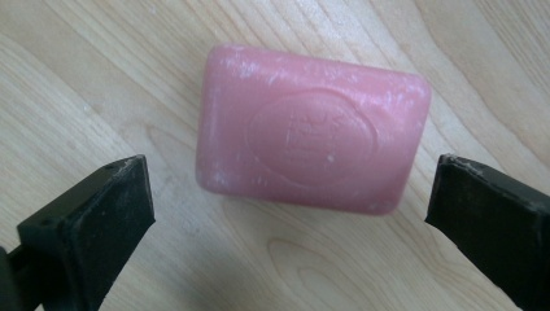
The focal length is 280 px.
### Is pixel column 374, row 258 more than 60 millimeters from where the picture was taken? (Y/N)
Y

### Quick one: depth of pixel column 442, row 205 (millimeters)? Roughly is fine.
80

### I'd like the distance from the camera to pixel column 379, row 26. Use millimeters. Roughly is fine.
112

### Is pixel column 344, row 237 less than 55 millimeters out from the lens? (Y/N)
N

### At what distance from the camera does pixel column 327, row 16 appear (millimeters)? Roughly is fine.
111

